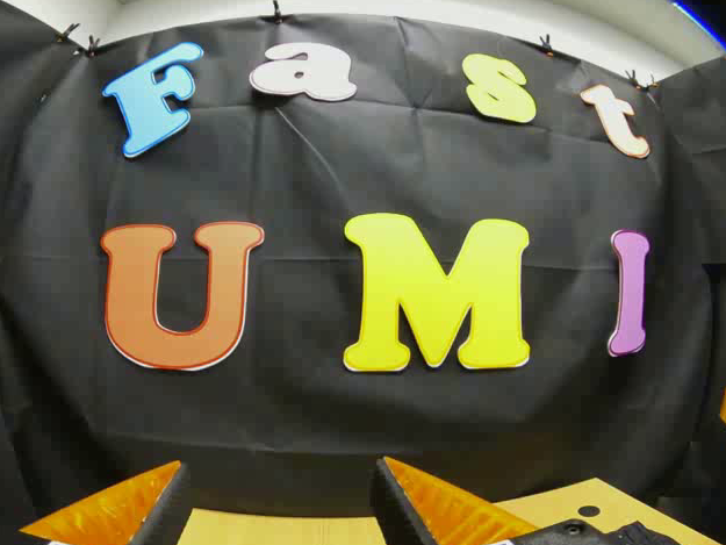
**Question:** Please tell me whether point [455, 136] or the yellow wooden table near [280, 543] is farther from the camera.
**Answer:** point [455, 136]

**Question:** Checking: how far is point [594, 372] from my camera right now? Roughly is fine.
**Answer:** 66 cm

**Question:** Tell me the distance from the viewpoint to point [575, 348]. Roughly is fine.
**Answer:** 67 cm

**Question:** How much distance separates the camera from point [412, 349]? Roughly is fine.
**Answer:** 64 cm

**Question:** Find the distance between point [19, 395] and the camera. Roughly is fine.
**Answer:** 47 cm

